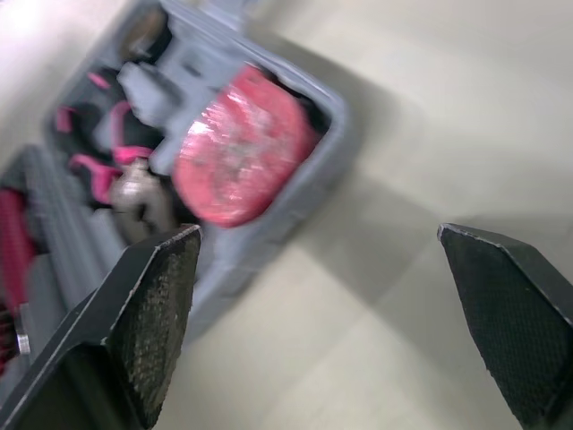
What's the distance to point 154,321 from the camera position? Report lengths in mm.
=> 67 millimetres.
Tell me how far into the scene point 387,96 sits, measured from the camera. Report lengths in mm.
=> 129 millimetres.
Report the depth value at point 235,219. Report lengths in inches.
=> 4.5 inches.
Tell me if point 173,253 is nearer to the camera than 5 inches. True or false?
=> True.
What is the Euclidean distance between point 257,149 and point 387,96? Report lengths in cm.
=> 5.3 centimetres.
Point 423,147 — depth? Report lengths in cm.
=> 11.5 centimetres.
